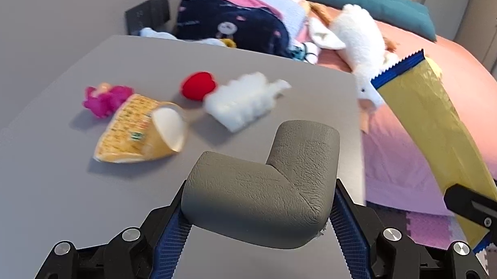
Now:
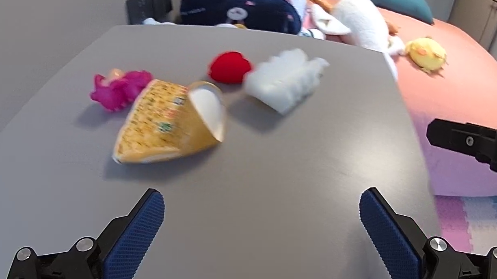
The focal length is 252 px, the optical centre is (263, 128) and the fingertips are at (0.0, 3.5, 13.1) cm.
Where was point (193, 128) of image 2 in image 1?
[153, 140]
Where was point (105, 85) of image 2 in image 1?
[95, 96]
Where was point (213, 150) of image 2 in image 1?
[171, 158]
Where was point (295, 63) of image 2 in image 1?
[253, 87]
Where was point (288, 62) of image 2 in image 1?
[245, 85]
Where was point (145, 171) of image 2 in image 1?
[118, 170]
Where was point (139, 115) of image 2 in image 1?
[118, 124]
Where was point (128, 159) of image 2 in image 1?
[105, 159]
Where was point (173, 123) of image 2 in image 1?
[144, 133]
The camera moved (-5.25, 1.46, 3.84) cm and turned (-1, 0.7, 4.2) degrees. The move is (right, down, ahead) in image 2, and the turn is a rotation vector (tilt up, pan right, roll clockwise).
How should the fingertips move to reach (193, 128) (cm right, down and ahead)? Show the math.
Match in image 1: (153, 140)
Lens distortion: too large to triangulate
Depth by eye ≈ 17.6 cm
Right of the camera ≈ -5.1 cm
Down from the camera ≈ 0.0 cm
From the fingertips = (right, down, depth) − fingertips = (-5.1, 0.0, 17.6) − (0.0, 3.5, 13.1) = (-5.1, -3.5, 4.5) cm
Would closing now pinch that exact spot? no
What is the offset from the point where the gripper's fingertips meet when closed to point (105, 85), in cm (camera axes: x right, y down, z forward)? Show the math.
Match in image 1: (95, 96)
Lens distortion: too large to triangulate
Depth by eye ≈ 20.9 cm
Right of the camera ≈ -15.5 cm
Down from the camera ≈ -4.3 cm
From the fingertips = (right, down, depth) − fingertips = (-15.5, -4.3, 20.9) − (0.0, 3.5, 13.1) = (-15.5, -7.8, 7.8) cm
Would closing now pinch that exact spot? no
